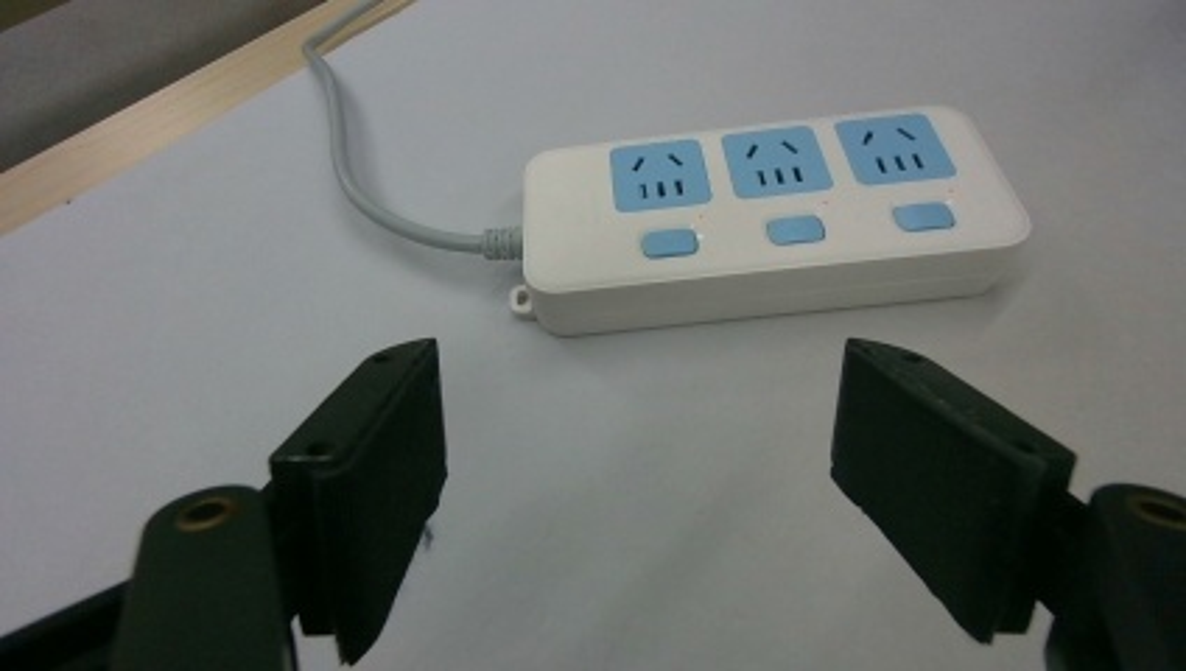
The estimated length of the strip is 6.6 in.
The scene depth at the strip is 8.2 in.
